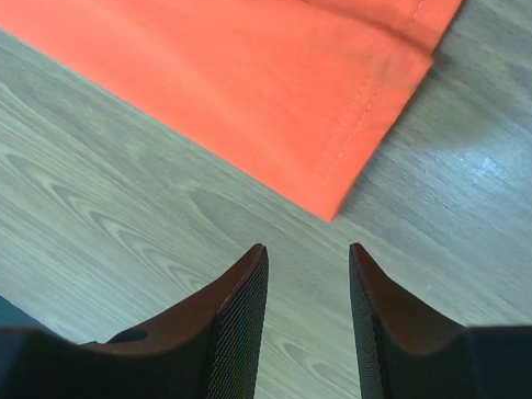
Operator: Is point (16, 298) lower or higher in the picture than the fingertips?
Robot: Point (16, 298) is lower in the picture.
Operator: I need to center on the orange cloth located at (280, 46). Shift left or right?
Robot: Left.
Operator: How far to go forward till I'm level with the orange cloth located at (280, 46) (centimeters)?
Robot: 7.6cm ahead.
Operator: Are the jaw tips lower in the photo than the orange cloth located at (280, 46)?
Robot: Yes.
